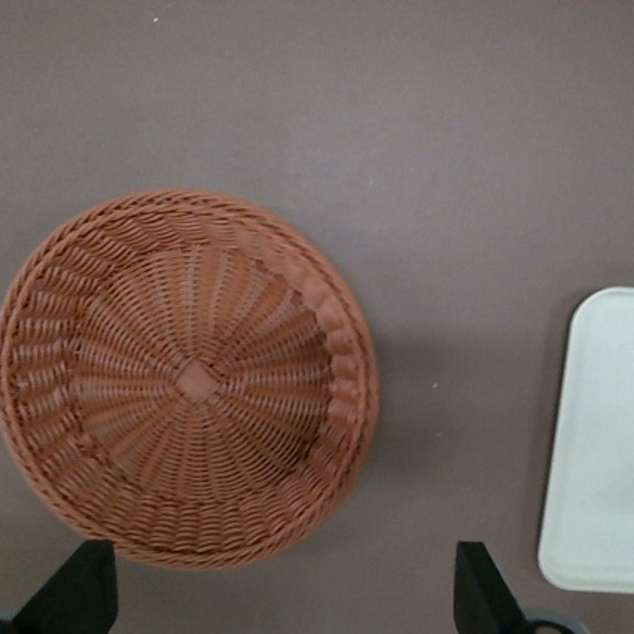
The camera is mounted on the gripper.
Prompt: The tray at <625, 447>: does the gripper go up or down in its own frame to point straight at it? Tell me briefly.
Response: It's down.

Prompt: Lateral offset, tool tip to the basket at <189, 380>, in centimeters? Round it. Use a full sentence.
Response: Measured sideways from the fingers, the position of the basket at <189, 380> is 10 centimeters to the left.

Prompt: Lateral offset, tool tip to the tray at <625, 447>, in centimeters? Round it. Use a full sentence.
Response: Measured sideways from the fingers, the position of the tray at <625, 447> is 26 centimeters to the right.

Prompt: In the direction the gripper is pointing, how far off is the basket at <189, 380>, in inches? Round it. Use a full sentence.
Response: Moving straight along its axis, the tool tip reaches the level of the basket at <189, 380> after 12 inches.

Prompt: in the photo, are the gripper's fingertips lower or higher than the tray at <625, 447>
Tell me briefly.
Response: In the photo, the gripper's fingertips appear lower than the tray at <625, 447>.

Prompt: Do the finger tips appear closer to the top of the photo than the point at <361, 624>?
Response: Yes.

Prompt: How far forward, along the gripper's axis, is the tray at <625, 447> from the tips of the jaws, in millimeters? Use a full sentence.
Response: Along the tool axis, the tray at <625, 447> sits beyond the tool tip by 316 millimeters.

